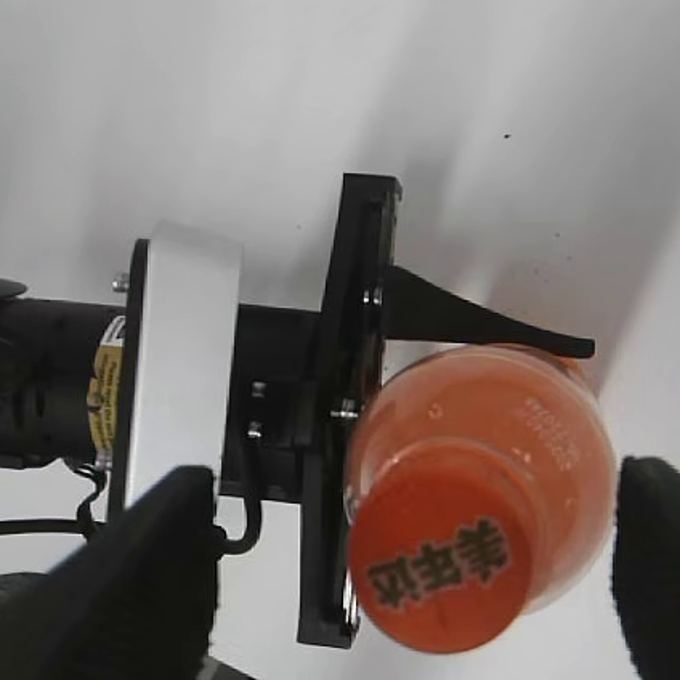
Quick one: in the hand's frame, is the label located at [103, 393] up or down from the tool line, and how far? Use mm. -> down by 43
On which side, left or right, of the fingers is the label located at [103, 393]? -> left
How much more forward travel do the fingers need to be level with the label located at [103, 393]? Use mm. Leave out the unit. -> 129
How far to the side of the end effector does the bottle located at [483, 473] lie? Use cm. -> right by 1.0
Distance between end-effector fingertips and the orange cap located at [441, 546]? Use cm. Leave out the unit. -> 0.7
